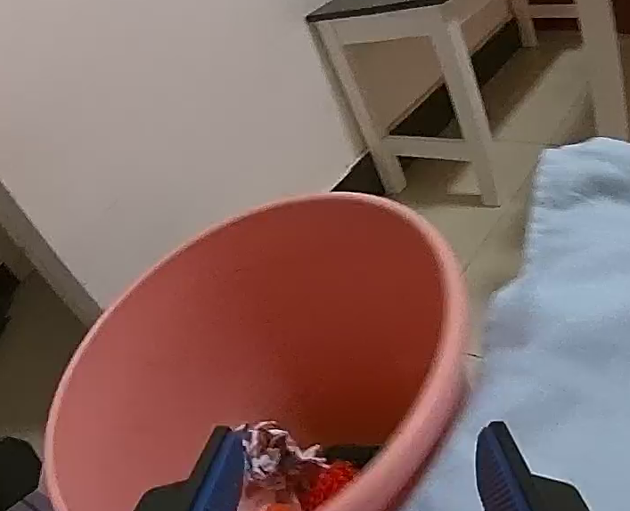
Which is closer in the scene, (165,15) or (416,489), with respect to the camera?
(416,489)

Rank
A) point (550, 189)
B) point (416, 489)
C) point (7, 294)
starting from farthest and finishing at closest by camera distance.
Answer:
point (7, 294) > point (550, 189) > point (416, 489)

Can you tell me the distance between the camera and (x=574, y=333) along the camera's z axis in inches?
7.96

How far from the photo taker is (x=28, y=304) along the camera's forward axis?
1.676m

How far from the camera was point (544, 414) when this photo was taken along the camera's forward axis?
0.186 meters

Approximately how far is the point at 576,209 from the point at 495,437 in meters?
0.192

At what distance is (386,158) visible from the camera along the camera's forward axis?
3.938 ft

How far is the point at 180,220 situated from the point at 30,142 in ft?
0.973

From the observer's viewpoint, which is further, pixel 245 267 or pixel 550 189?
pixel 245 267

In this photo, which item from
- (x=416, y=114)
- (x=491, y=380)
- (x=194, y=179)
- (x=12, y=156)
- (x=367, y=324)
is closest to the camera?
(x=491, y=380)

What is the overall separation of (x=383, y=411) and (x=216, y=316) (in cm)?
13.0

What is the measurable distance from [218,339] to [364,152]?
36.03 inches

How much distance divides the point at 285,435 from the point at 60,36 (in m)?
0.674

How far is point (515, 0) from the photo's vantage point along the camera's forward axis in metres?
1.561

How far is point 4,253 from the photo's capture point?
1.780 meters

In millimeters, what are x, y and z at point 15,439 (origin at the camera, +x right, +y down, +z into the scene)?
(-93, 54, 143)

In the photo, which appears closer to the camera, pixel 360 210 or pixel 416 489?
pixel 416 489

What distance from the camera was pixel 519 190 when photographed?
1087mm

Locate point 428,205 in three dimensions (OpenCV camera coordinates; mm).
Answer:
(243, -110, 1167)

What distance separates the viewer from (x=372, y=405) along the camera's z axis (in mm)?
365

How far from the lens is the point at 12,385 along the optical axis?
1351 mm

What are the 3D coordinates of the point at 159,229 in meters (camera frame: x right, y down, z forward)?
(-0.260, -0.046, 0.889)

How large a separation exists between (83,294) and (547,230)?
30.11 inches
